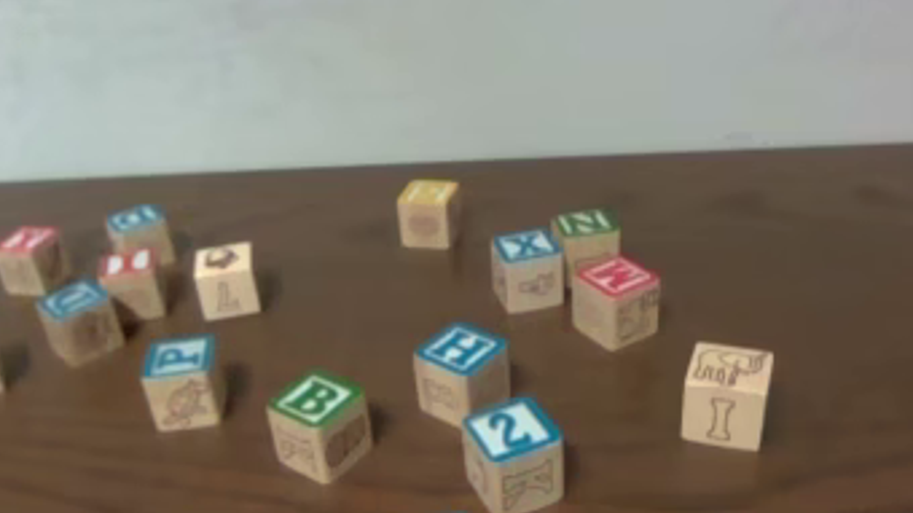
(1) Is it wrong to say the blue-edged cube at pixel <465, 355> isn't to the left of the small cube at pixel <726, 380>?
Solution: yes
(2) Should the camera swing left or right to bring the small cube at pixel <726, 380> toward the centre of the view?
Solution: right
